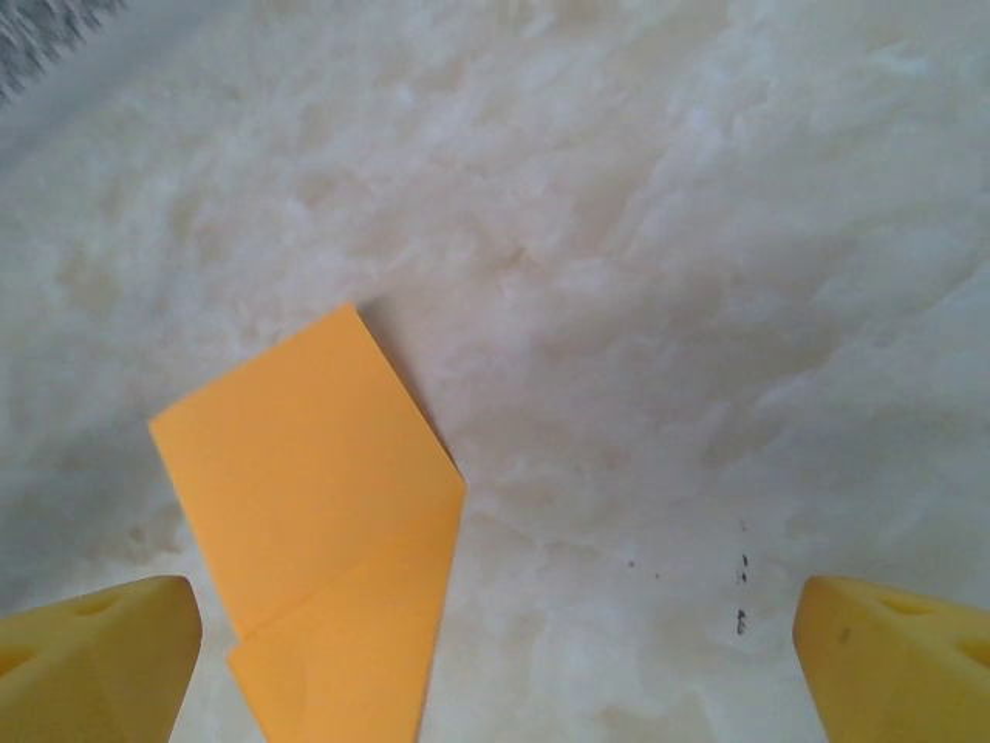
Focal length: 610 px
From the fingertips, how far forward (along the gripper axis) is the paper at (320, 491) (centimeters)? About 11.8 cm.
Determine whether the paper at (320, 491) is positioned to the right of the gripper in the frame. No
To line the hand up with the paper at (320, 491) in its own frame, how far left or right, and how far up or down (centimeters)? 6.5 cm to the left, then 6.5 cm down.
